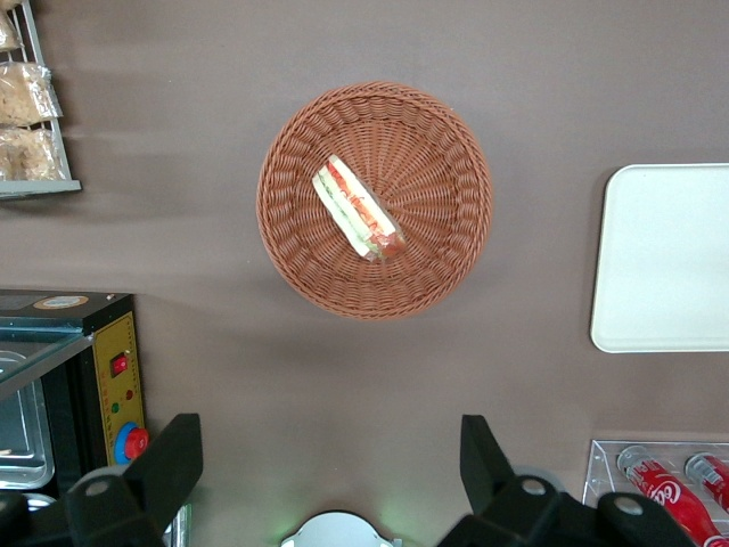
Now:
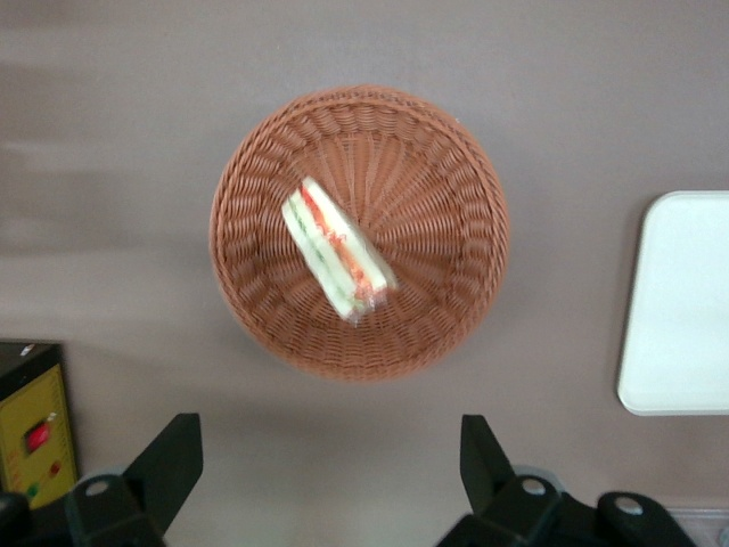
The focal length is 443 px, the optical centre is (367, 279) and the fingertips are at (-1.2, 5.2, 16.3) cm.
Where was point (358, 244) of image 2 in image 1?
[373, 203]
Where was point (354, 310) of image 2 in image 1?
[370, 252]
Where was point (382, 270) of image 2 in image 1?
[392, 224]
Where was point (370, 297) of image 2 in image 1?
[382, 242]
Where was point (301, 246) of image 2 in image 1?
[328, 207]
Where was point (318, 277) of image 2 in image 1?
[341, 229]
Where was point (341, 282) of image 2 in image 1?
[360, 230]
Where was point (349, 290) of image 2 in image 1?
[366, 236]
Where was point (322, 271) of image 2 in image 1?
[345, 224]
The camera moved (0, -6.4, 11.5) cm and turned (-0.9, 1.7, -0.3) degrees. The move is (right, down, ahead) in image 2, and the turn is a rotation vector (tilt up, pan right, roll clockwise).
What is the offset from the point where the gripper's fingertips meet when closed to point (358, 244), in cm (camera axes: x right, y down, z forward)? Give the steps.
Match in image 1: (373, 203)
Lens distortion: small
Corrected for the turn = (373, 203) rotated by (0.9, -1.7, 0.3) degrees = (360, 196)
Parallax in y = 196 - 244 = -48 px
Pixels from centre = 196 - 279 = -83 px
Depth = (focal length · move down - pixels from centre · move ahead) / parallax = (443 · (-6.4) - (-83) · 11.5) / (-48) = (-2835.2 - (-954.5)) / (-48) = -1880.7 / (-48) = 39.2 cm
Right of the camera = (x - centre x) · depth / focal length = (358 - 367) · 39.2 / 443 = -0.8 cm
Down from the camera = (y - centre y) · depth / focal length = (244 - 279) · 39.2 / 443 = -3.1 cm
Offset = (right, down, depth) - fingertips = (-0.8, -3.1, 39.2) - (-1.2, 5.2, 16.3) = (0.4, -8.3, 22.9) cm
Would closing now pinch that exact spot? no
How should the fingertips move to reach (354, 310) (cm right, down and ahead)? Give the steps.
Match in image 1: (370, 252)
Lens distortion: small
Corrected for the turn = (370, 252) rotated by (0.9, -1.7, 0.3) degrees = (357, 245)
Parallax in y = 245 - 310 = -65 px
Pixels from centre = 245 - 279 = -34 px
Depth = (focal length · move down - pixels from centre · move ahead) / parallax = (443 · (-6.4) - (-34) · 11.5) / (-65) = (-2835.2 - (-391)) / (-65) = -2444.2 / (-65) = 37.6 cm
Right of the camera = (x - centre x) · depth / focal length = (354 - 367) · 37.6 / 443 = -1.1 cm
Down from the camera = (y - centre y) · depth / focal length = (310 - 279) · 37.6 / 443 = 2.6 cm
Offset = (right, down, depth) - fingertips = (-1.1, 2.6, 37.6) - (-1.2, 5.2, 16.3) = (0.1, -2.6, 21.3) cm
Would closing now pinch that exact spot? no
